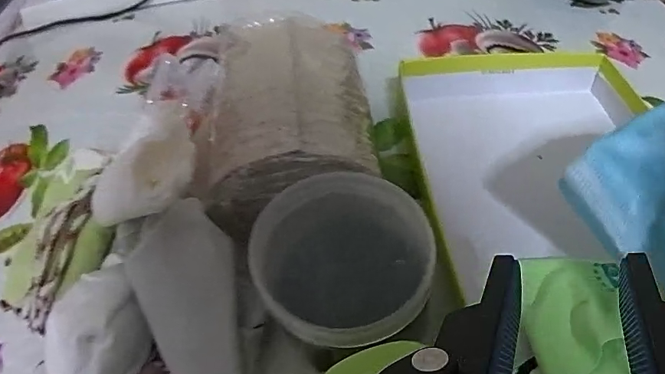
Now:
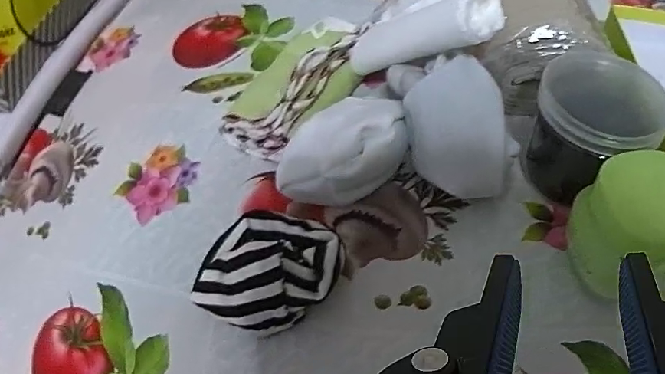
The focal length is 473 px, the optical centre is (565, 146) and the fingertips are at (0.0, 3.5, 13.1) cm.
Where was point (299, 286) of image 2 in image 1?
out of view
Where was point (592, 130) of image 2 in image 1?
[300, 319]
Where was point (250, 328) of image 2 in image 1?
out of view
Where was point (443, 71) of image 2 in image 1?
[149, 240]
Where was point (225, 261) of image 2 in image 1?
out of view
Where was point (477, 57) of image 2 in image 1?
[204, 199]
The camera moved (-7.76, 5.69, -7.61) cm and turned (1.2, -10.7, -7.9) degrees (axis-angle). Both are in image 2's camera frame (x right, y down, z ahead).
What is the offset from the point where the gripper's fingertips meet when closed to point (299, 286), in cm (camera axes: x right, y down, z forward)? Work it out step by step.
Same point in image 1: out of view, so can't triangulate
Estimated depth ≈ 16.8 cm
Right of the camera ≈ -11.1 cm
Down from the camera ≈ 5.8 cm
From the fingertips = (right, down, depth) - fingertips = (-11.1, 5.8, 16.8) - (0.0, 3.5, 13.1) = (-11.1, 2.3, 3.7) cm
If I closed now, would that point be between the fingertips? no
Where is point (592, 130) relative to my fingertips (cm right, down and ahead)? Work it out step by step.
Same point in image 1: (300, 319)
Lens distortion: too large to triangulate
Estimated depth ≈ 21.9 cm
Right of the camera = (x - centre x) × depth / focal length = (592 - 565) × 21.9 / 473 = 1.3 cm
Down from the camera = (y - centre y) × depth / focal length = (130 - 146) × 21.9 / 473 = -0.7 cm
From the fingertips = (right, down, depth) - fingertips = (1.3, -0.7, 21.9) - (0.0, 3.5, 13.1) = (1.3, -4.2, 8.8) cm
If I closed now, would that point be between the fingertips? no
